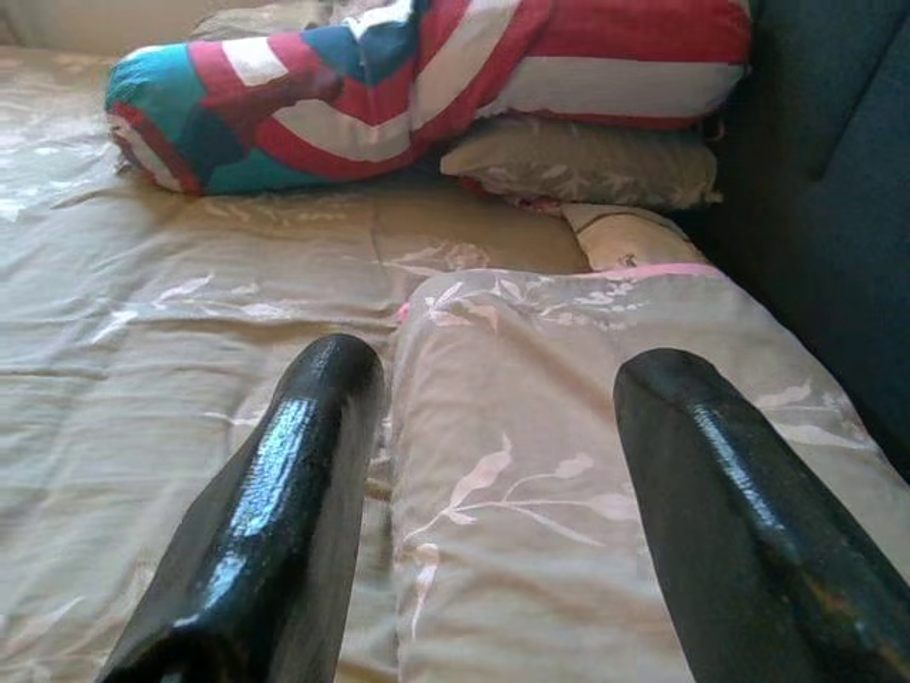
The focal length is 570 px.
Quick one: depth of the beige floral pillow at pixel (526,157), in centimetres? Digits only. 81.5
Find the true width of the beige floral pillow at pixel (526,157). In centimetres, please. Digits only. 11.0
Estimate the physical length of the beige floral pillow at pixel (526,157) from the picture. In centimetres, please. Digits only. 41.2
